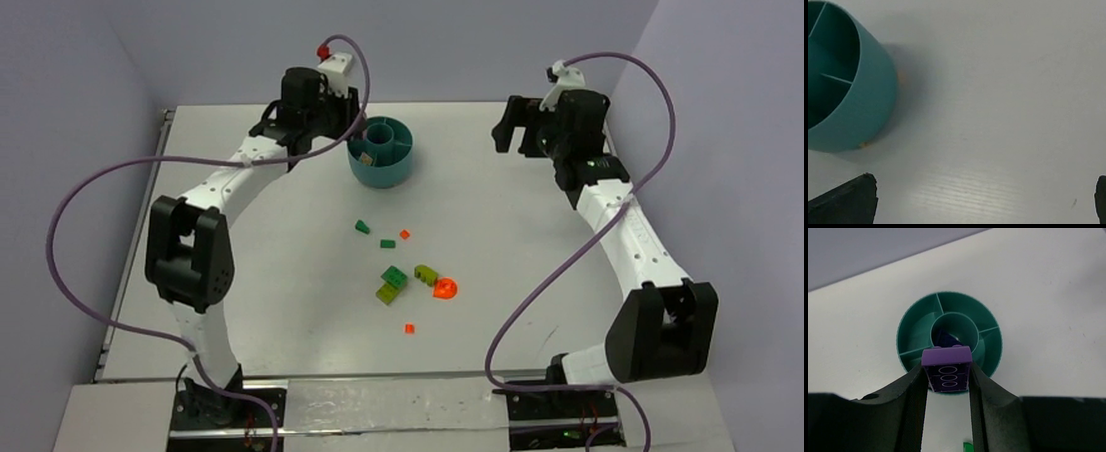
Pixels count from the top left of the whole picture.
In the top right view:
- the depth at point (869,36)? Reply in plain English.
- Maybe 40.7 cm.
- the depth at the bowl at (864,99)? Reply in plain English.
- Maybe 38.4 cm.
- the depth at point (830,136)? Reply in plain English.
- Maybe 38.7 cm.
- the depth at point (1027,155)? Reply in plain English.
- Maybe 38.5 cm.
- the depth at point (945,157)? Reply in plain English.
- Maybe 41.4 cm.
